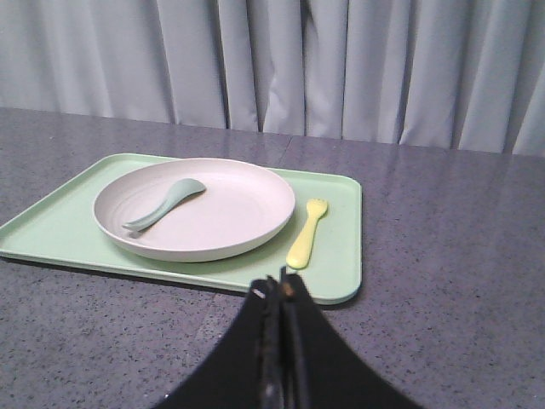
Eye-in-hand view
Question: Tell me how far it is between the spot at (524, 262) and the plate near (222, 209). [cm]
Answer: 33.5 cm

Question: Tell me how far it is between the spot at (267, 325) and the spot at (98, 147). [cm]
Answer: 68.7 cm

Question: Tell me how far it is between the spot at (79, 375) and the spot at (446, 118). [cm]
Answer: 67.2 cm

